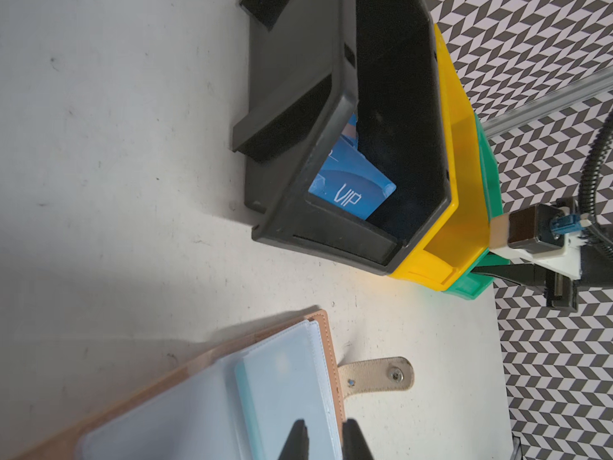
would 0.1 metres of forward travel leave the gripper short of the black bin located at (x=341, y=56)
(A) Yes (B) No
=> B
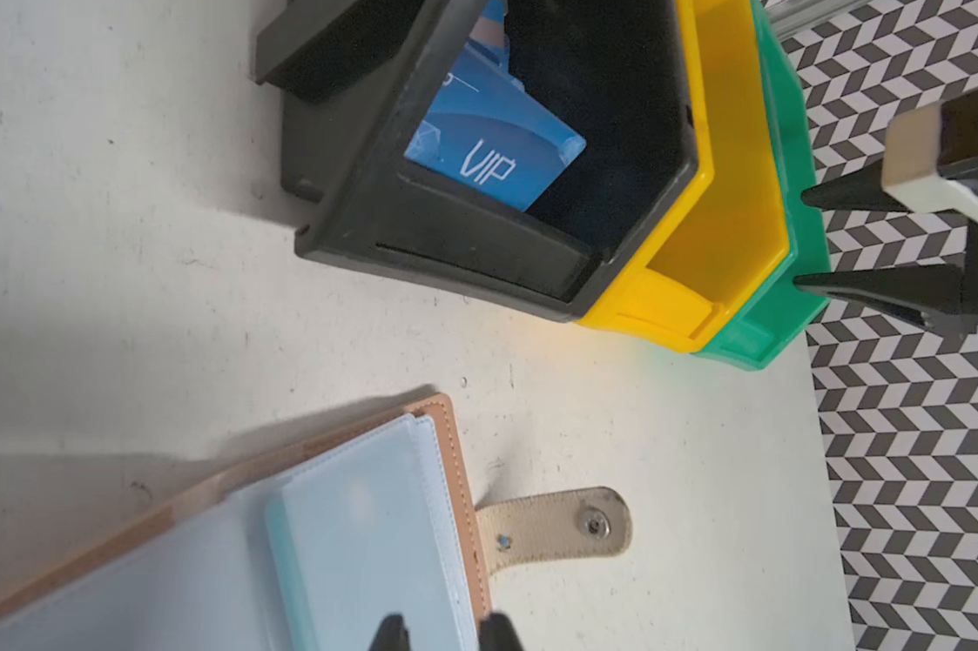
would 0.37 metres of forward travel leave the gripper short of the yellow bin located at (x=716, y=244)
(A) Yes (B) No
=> B
